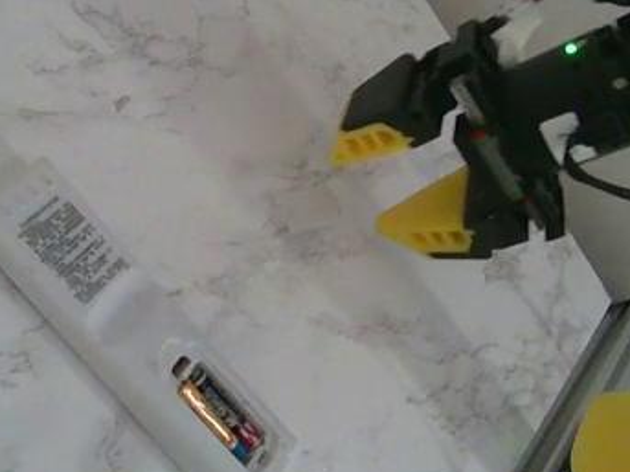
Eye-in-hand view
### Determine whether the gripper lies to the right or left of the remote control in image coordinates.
Right

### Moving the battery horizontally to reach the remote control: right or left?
Left

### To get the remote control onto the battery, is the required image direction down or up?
Down

